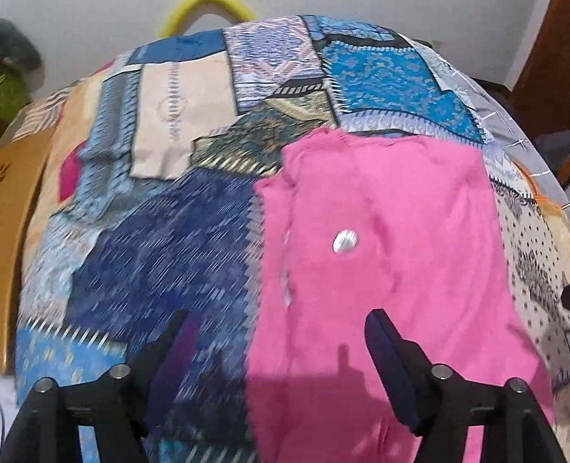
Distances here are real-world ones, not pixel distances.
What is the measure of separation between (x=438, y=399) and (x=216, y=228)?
0.210 meters

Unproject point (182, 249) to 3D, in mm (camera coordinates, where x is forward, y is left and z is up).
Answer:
(236, 89, -15)

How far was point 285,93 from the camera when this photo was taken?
397mm

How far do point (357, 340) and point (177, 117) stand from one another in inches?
16.19

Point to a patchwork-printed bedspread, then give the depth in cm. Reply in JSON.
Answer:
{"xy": [169, 238], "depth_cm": 26.0}

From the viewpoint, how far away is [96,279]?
23.5 centimetres

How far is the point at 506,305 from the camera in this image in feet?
0.641

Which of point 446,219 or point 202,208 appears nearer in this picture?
point 446,219

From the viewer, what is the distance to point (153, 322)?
0.666 feet

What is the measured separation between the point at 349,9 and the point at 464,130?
1.151 m

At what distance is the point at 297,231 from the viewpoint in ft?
0.722

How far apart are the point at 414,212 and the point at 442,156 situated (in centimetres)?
7.9

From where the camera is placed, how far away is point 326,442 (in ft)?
0.439

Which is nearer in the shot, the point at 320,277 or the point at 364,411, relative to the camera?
the point at 364,411

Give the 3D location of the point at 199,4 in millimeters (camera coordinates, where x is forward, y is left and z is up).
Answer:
(913, 361, 988)

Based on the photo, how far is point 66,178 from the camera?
1.092 ft

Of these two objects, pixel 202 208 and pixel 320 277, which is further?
pixel 202 208

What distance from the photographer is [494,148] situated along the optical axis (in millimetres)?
362
